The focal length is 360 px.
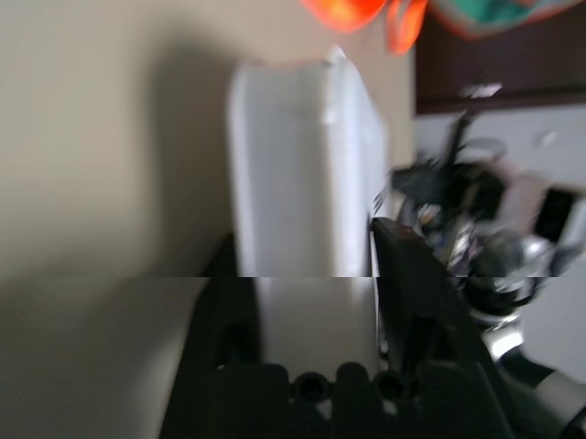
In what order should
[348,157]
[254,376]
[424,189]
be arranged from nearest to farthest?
[254,376] < [348,157] < [424,189]

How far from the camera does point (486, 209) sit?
29.5 cm

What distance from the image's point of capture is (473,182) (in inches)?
11.45

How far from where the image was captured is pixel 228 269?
3.81 inches

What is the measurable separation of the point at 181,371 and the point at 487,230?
291mm

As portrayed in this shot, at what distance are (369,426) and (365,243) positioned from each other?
0.047 metres

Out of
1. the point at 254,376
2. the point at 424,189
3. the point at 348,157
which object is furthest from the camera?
the point at 424,189

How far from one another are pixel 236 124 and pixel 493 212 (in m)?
0.269

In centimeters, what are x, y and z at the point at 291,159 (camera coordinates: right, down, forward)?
(-0.1, -1.5, 9.0)

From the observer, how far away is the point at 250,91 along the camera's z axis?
0.297ft

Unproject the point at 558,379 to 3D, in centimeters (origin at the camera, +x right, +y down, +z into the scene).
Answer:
(29.6, 17.7, 40.3)

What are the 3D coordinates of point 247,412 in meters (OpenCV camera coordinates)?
(-0.008, 0.032, 0.060)

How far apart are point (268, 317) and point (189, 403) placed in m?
0.031

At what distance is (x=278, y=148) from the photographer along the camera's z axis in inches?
3.56

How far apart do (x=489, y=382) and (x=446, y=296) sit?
0.93 inches

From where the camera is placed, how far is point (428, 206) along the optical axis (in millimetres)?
298

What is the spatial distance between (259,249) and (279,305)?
0.015 m

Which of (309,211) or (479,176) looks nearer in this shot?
(309,211)

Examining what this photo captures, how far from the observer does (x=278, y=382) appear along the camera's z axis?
6.4cm

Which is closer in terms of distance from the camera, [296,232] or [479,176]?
[296,232]

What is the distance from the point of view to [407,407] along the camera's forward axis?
5.8 centimetres

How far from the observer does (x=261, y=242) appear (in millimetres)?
94

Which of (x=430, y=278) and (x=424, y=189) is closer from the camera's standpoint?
(x=430, y=278)
